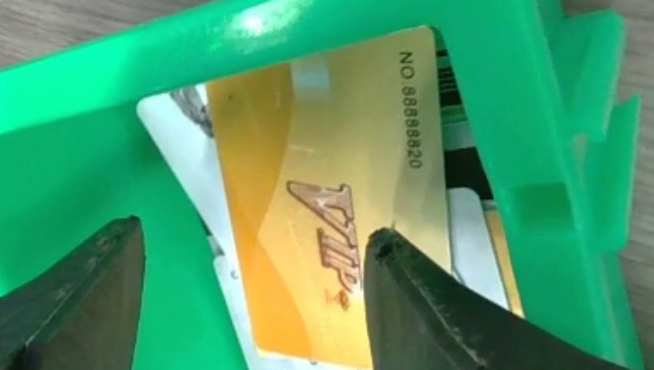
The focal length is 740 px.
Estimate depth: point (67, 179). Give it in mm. 156 millimeters
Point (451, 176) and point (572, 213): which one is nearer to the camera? point (572, 213)
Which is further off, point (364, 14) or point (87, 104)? point (87, 104)
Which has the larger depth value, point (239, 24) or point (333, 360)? point (333, 360)
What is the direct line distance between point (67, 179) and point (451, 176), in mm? 81 millimeters
